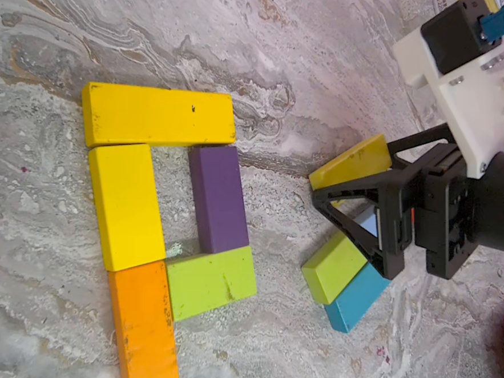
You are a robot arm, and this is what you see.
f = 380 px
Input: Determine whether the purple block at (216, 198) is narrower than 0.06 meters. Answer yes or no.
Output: Yes.
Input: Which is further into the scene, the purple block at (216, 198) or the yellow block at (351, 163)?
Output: yellow block
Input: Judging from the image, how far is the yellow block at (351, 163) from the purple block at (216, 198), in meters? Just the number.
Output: 0.134
